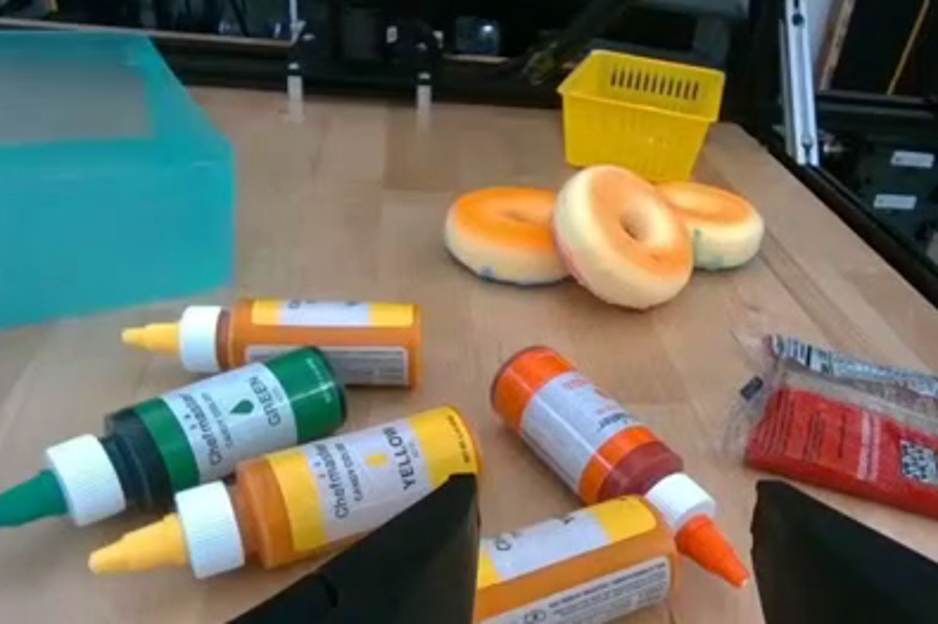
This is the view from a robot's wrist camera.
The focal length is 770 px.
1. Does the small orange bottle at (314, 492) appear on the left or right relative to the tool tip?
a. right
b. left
b
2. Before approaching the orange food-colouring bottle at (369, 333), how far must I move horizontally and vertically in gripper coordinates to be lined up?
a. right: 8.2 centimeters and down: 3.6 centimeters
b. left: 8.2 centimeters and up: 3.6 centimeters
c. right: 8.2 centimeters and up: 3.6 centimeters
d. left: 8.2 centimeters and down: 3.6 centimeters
d
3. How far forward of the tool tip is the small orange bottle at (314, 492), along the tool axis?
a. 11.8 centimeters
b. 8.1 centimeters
a
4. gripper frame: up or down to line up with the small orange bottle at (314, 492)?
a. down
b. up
a
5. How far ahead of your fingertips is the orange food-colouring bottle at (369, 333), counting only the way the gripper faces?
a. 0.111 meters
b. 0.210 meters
b
